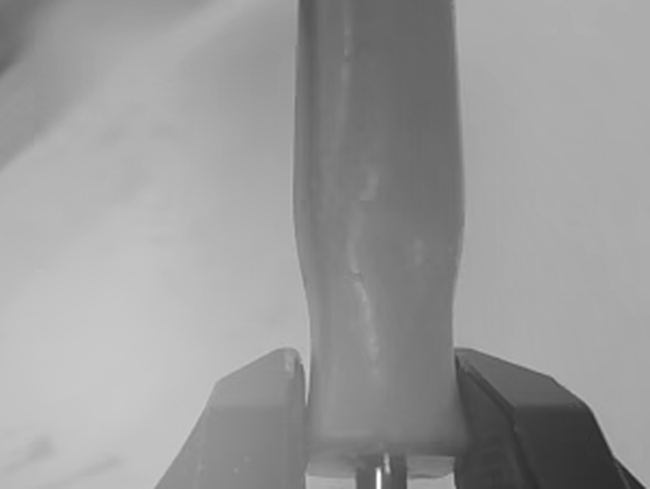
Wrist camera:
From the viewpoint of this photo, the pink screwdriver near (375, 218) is 3.8 inches away.
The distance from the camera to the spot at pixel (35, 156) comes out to 5.6 inches.
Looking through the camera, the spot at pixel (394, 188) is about 3.9 inches away.
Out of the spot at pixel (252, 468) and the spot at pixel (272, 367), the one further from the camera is the spot at pixel (272, 367).
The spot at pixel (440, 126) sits 4.1 inches from the camera.
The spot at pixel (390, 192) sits 3.9 inches from the camera.
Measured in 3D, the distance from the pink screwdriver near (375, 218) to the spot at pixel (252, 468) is 1.5 inches.
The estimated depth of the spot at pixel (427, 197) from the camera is 3.9 inches.
